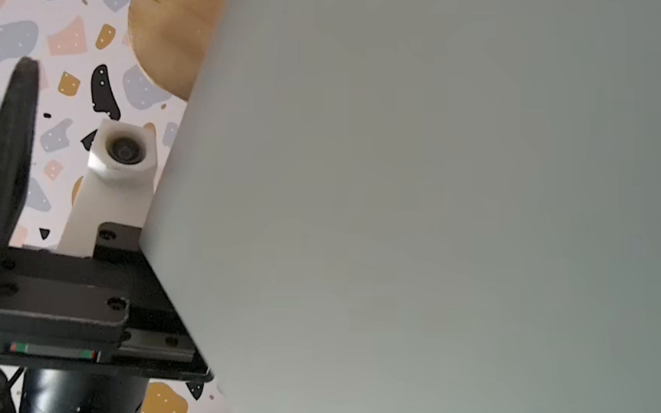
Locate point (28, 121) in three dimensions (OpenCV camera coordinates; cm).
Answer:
(-9.6, -2.5, 15.7)

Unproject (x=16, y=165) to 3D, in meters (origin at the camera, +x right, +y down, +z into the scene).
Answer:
(-0.100, -0.012, 0.156)

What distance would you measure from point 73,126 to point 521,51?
0.570 m

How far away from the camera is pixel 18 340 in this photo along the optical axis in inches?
6.33

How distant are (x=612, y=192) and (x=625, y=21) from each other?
16 millimetres

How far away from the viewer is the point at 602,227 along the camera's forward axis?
48 millimetres

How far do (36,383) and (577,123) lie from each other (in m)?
0.226

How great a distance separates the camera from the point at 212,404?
642 mm

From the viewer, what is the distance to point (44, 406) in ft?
0.681

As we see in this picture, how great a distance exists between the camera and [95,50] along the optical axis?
0.539 meters

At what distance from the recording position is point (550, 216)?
5.2 centimetres

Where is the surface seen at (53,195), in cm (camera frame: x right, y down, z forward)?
(-30.5, -1.1, 54.2)

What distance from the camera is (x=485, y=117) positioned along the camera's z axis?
62 millimetres

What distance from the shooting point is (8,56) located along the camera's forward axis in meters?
0.509

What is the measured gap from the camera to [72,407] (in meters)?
0.208
